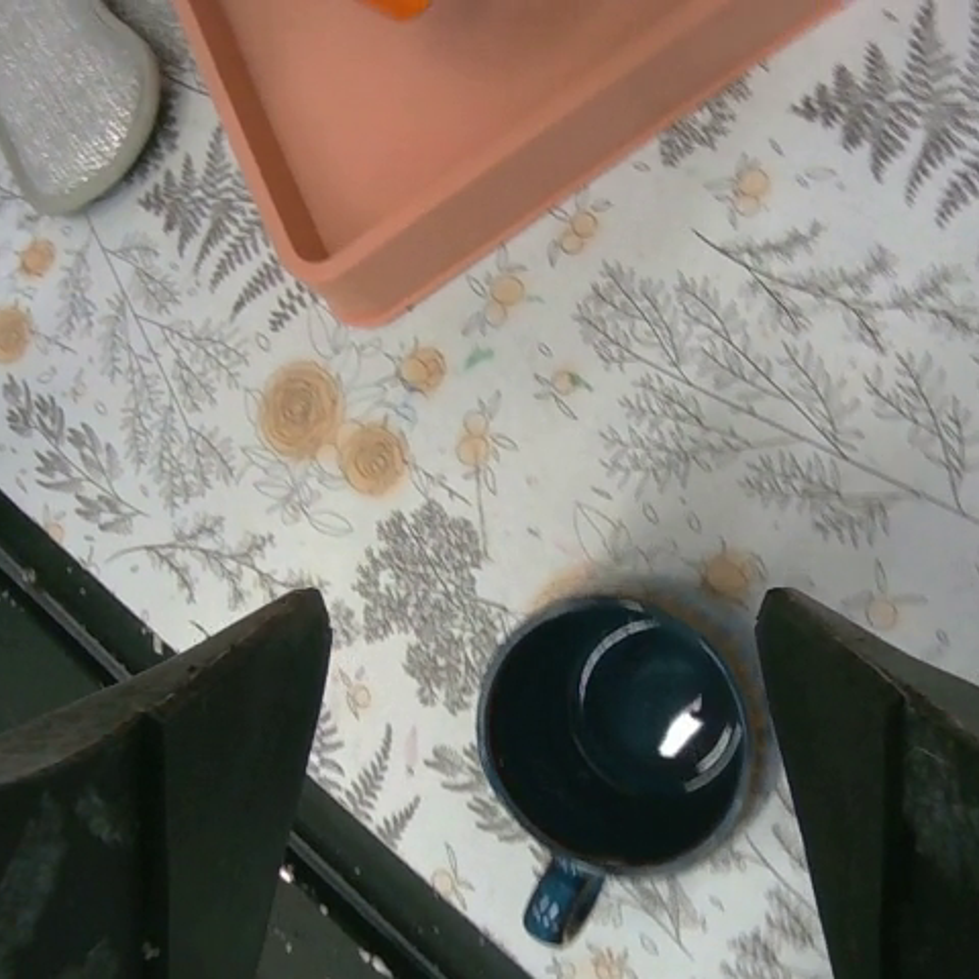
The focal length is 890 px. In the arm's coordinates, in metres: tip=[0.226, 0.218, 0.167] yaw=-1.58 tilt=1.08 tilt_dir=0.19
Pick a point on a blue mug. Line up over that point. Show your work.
Blue mug: at (612, 708)
Where the gripper would land: (670, 621)
Gap right in the image ≈ -0.034 m
Gap up in the image ≈ -0.026 m
Image right, in the arm's axes = (cos(yaw), sin(yaw)) = (cos(-1.58), sin(-1.58)) = (-0.009, -1.000)
Image up, in the arm's axes = (-sin(yaw), cos(yaw)) = (1.000, -0.009)
Move = gap right × image right + gap up × image up = -0.034 × (-0.009, -1.000) + (-0.026) × (1.000, -0.009) = (-0.026, 0.034) m
New position = tip + move = (0.226, 0.218) + (-0.026, 0.034) = (0.200, 0.252) m
Distance to move = √((-0.026)² + 0.034²) = 0.043 m
Already lined up (within 0.02 m)? 0.043 ≥ 0.02, so no
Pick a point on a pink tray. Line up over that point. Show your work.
Pink tray: at (421, 127)
Where the gripper would land: (670, 621)
Gap right in the image ≈ -0.098 m
Gap up in the image ≈ 0.186 m
Image right, in the arm's axes = (cos(yaw), sin(yaw)) = (cos(-1.58), sin(-1.58)) = (-0.009, -1.000)
Image up, in the arm's axes = (-sin(yaw), cos(yaw)) = (1.000, -0.009)
Move = gap right × image right + gap up × image up = -0.098 × (-0.009, -1.000) + 0.186 × (1.000, -0.009) = (0.187, 0.096) m
New position = tip + move = (0.226, 0.218) + (0.187, 0.096) = (0.413, 0.314) m
Distance to move = √(0.187² + 0.096²) = 0.210 m
Already lined up (within 0.02 m)? 0.210 ≥ 0.02, so no
